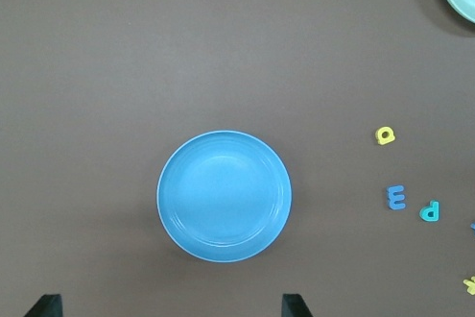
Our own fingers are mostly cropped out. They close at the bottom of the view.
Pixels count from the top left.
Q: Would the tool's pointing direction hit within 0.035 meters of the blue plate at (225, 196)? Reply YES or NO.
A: NO.
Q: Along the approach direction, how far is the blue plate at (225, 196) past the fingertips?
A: Around 397 millimeters forward.
